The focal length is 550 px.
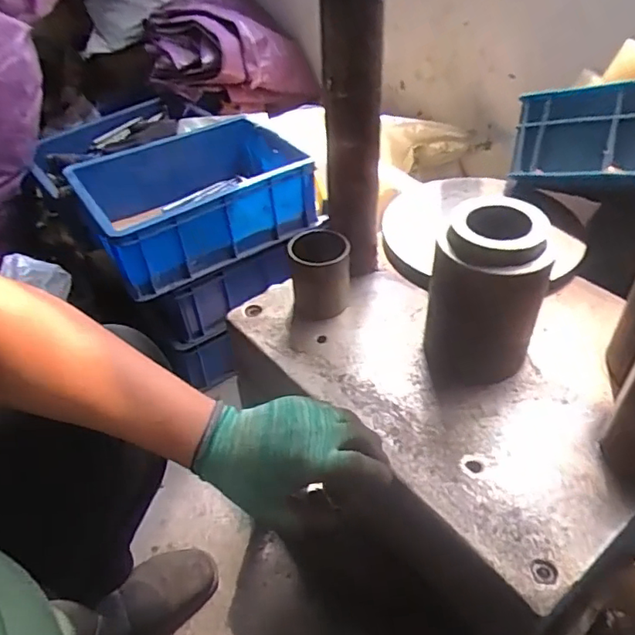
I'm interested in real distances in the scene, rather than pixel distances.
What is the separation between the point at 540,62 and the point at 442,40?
0.22 m

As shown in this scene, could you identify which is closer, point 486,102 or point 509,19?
point 509,19

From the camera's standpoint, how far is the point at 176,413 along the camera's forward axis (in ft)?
1.57

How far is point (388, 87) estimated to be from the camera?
1261 millimetres

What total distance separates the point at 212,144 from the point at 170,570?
791 mm

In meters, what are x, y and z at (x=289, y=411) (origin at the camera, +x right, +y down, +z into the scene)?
(-0.025, 0.083, 0.489)

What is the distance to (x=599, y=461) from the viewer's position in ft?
1.69

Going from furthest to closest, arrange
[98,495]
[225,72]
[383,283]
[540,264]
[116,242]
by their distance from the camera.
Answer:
[225,72]
[116,242]
[383,283]
[98,495]
[540,264]

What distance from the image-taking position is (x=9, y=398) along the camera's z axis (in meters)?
0.47

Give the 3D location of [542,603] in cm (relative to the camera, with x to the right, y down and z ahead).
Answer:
(17.4, 22.1, 42.8)

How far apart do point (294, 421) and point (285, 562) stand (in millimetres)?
515

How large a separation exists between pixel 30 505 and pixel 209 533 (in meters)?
0.45

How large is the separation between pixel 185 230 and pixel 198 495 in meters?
0.47

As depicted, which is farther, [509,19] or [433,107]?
[433,107]

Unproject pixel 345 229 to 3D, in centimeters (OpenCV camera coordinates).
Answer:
(3.6, -11.2, 70.0)

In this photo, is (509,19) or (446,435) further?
(509,19)

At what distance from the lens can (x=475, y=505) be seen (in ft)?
1.61

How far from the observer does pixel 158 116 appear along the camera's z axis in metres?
1.31

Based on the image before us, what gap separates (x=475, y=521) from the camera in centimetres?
48.0

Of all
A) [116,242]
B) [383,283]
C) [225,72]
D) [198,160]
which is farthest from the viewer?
[225,72]

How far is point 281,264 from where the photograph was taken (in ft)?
3.46

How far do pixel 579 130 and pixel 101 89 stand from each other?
1.28 metres

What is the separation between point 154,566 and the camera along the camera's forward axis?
868 millimetres
